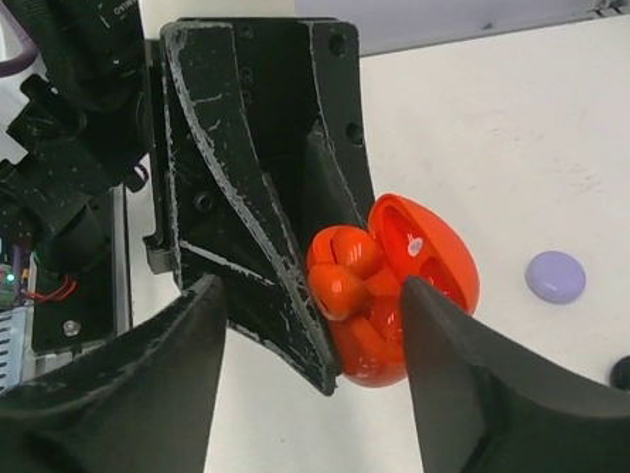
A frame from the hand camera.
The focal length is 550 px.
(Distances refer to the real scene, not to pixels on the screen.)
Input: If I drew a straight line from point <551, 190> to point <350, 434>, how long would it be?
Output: I'd say 0.327 meters.
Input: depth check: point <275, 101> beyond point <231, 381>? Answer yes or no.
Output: No
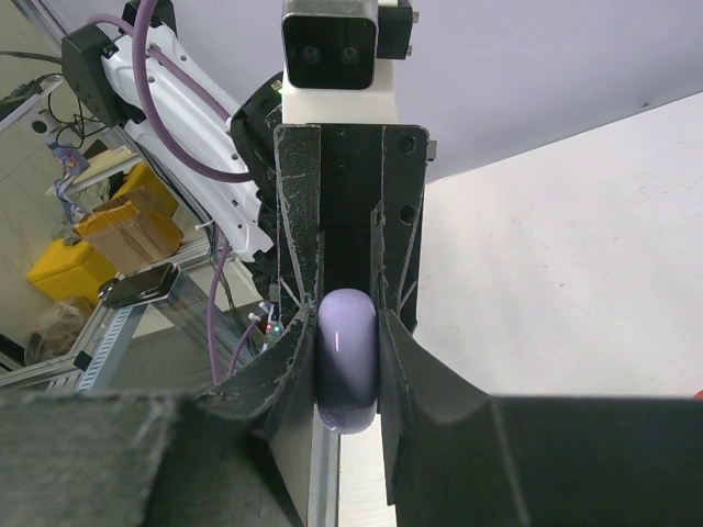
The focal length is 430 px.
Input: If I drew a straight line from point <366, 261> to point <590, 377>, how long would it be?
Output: I'd say 0.304 meters.
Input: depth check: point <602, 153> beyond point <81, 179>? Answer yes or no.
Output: No
